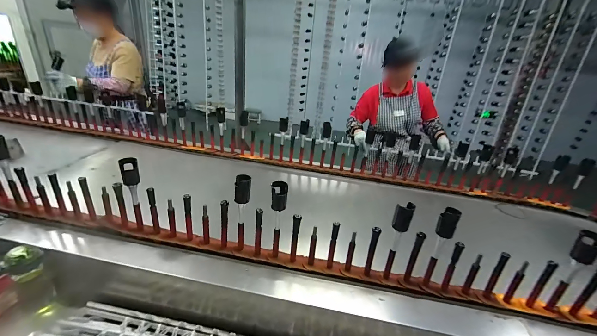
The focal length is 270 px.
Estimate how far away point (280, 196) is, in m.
0.661
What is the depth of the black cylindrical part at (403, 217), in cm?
66.1
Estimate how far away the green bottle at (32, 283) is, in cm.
74.2
